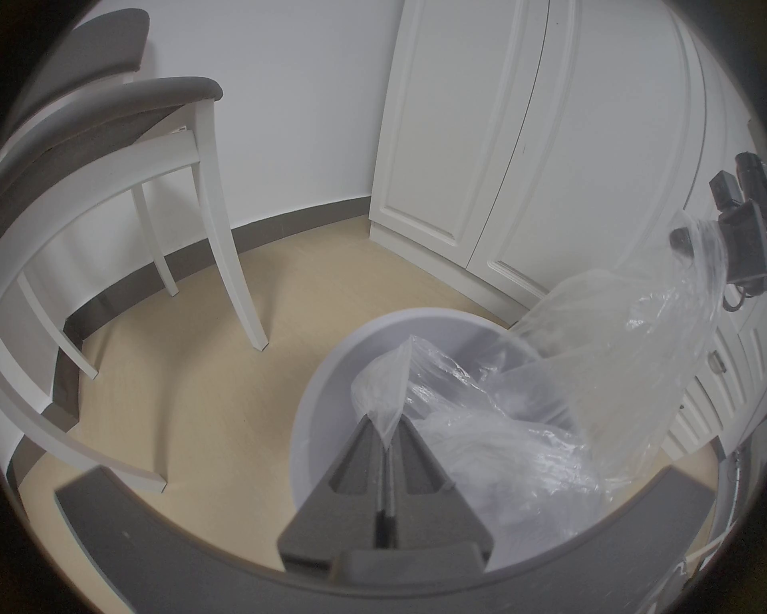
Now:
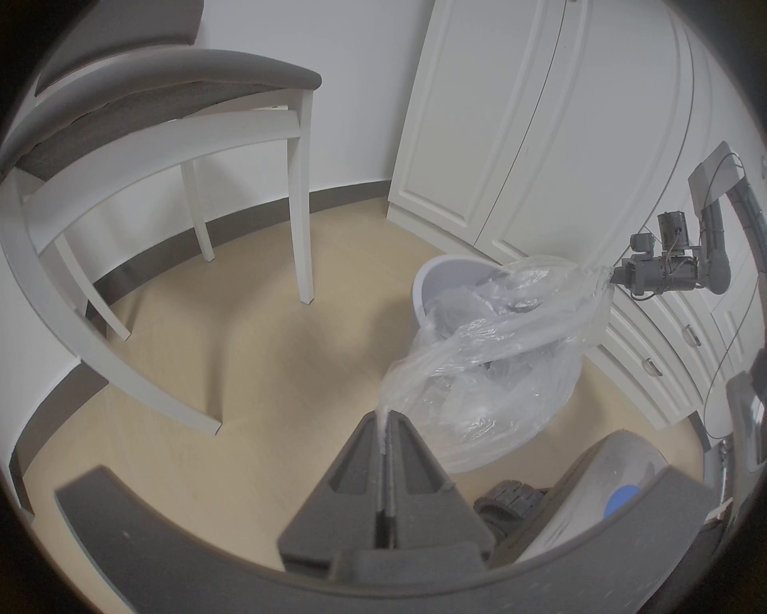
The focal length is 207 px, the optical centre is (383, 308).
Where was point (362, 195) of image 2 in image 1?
[344, 213]
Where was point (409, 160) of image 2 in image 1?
[388, 172]
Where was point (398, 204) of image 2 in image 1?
[379, 222]
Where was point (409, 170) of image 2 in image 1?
[389, 183]
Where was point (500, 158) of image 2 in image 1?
[492, 161]
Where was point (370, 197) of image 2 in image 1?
[353, 215]
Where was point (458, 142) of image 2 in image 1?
[441, 147]
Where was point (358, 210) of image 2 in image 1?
[339, 230]
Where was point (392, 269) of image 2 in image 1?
[366, 302]
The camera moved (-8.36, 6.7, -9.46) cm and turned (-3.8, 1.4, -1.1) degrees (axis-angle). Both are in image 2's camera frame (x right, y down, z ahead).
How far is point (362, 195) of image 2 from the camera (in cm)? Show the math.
In image 1: (344, 213)
Lens distortion: too large to triangulate
Estimated depth ≈ 95.4 cm
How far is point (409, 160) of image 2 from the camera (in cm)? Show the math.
In image 1: (388, 172)
Lens distortion: too large to triangulate
Estimated depth ≈ 64.8 cm
